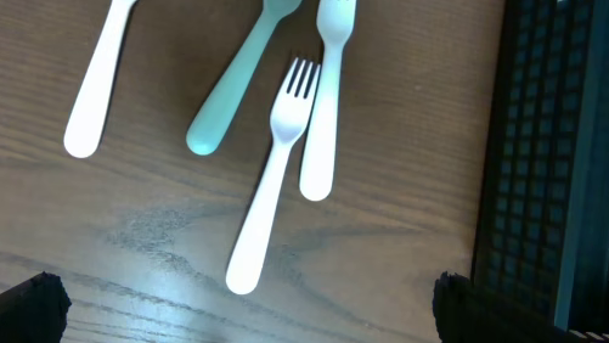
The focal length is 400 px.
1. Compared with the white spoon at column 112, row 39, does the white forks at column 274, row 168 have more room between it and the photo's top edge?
yes
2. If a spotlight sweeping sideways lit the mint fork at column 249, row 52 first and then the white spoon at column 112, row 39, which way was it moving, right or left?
left
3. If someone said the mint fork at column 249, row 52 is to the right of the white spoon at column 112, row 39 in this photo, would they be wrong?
no
